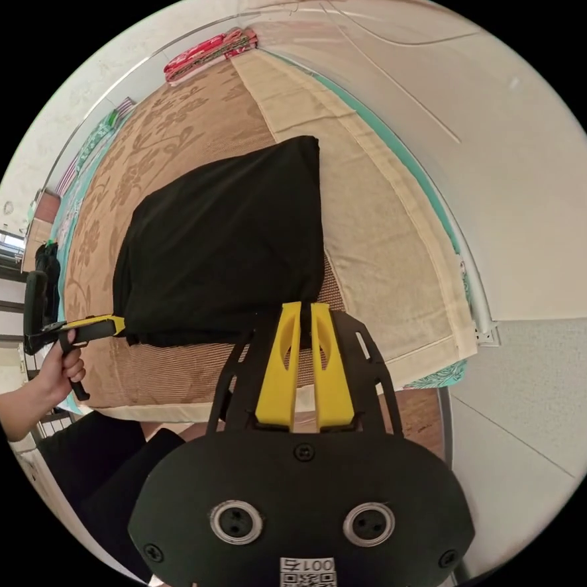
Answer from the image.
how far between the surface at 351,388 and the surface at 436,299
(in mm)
152 mm.
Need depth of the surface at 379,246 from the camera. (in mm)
170 mm.
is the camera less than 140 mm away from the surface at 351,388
Yes.
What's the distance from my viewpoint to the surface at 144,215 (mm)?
238 mm.
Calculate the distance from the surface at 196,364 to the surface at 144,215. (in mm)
256 mm.
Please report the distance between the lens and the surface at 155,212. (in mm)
230 mm.
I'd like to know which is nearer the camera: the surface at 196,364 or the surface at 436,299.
The surface at 436,299.
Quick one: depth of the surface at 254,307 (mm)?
184 mm.
